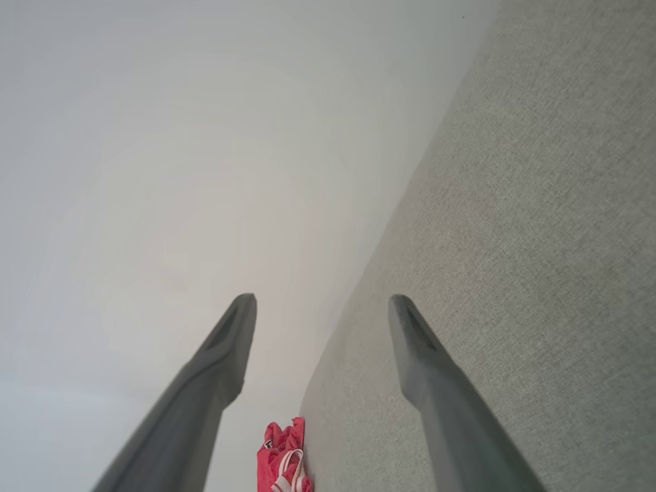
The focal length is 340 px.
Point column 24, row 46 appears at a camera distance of 42.5 cm.
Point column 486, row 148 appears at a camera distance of 23.8 cm.
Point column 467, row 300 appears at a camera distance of 22.2 cm.
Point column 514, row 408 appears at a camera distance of 17.0 cm.
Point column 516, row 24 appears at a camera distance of 23.9 cm.
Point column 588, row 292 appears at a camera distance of 14.5 cm.
